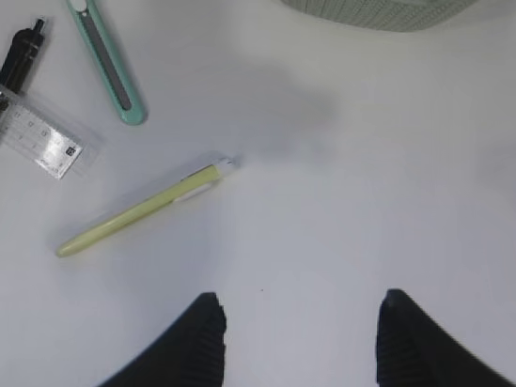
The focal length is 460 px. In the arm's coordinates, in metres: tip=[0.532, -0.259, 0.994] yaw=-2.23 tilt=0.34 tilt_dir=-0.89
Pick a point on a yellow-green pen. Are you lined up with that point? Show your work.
Yellow-green pen: pixel (195, 183)
Spot straight below the gripper: (268, 217)
Error right in the picture ~ -0.048 m
Error up in the picture ~ 0.025 m
Picture right, in the arm's axes = (cos(yaw), sin(yaw)) = (cos(-2.23), sin(-2.23)) = (-0.612, -0.790)
Picture up, in the arm's axes = (-sin(yaw), cos(yaw)) = (0.790, -0.612)
Move = error right * picture right + error up * picture up = -0.048 * (-0.612, -0.790) + 0.025 * (0.790, -0.612) = (0.049, 0.023) m
Target = tip + move = (0.532, -0.259) + (0.049, 0.023) = (0.581, -0.236) m
Length of the move = sqrt(0.049**2 + 0.023**2) = 0.054 m
Lined up (within 0.02 m)? 0.054 >= 0.02, so no
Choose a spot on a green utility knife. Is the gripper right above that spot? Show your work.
Green utility knife: pixel (95, 33)
Spot straight below the gripper: (268, 217)
Error right in the picture ~ -0.111 m
Error up in the picture ~ 0.122 m
Picture right, in the arm's axes = (cos(yaw), sin(yaw)) = (cos(-2.23), sin(-2.23)) = (-0.612, -0.790)
Picture up, in the arm's axes = (-sin(yaw), cos(yaw)) = (0.790, -0.612)
Move = error right * picture right + error up * picture up = -0.111 * (-0.612, -0.790) + 0.122 * (0.790, -0.612) = (0.164, 0.013) m
Target = tip + move = (0.532, -0.259) + (0.164, 0.013) = (0.696, -0.246) m
Length of the move = sqrt(0.164**2 + 0.013**2) = 0.165 m
Lined up (within 0.02 m)? 0.165 >= 0.02, so no
